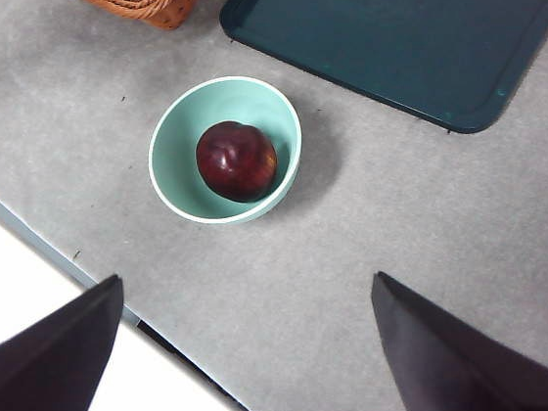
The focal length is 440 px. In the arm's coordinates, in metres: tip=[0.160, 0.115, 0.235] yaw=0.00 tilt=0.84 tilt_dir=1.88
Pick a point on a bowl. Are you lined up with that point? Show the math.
Bowl: at (245, 100)
Where the gripper would land if lowered straight down: (342, 343)
Error right in the image ≈ -0.060 m
Error up in the image ≈ 0.186 m
Image right, in the arm's axes = (cos(yaw), sin(yaw)) = (cos(0.00), sin(0.00)) = (1.000, 0.000)
Image up, in the arm's axes = (-sin(yaw), cos(yaw)) = (0.000, 1.000)
Move = error right × image right + error up × image up = -0.060 × (1.000, 0.000) + 0.186 × (0.000, 1.000) = (-0.060, 0.186) m
New position = tip + move = (0.160, 0.115) + (-0.060, 0.186) = (0.100, 0.301) m
Distance to move = √((-0.060)² + 0.186²) = 0.195 m
Lined up (within 0.02 m)? 0.195 ≥ 0.02, so no
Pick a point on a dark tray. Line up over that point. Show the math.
Dark tray: at (433, 31)
Where the gripper would land if lowered straight down: (342, 343)
Error right in the image ≈ 0.095 m
Error up in the image ≈ 0.244 m
Image right, in the arm's axes = (cos(yaw), sin(yaw)) = (cos(0.00), sin(0.00)) = (1.000, 0.000)
Image up, in the arm's axes = (-sin(yaw), cos(yaw)) = (0.000, 1.000)
Move = error right × image right + error up × image up = 0.095 × (1.000, 0.000) + 0.244 × (0.000, 1.000) = (0.095, 0.244) m
New position = tip + move = (0.160, 0.115) + (0.095, 0.244) = (0.255, 0.359) m
Distance to move = √(0.095² + 0.244²) = 0.262 m
Lined up already (within 0.02 m)? 0.262 ≥ 0.02, so no
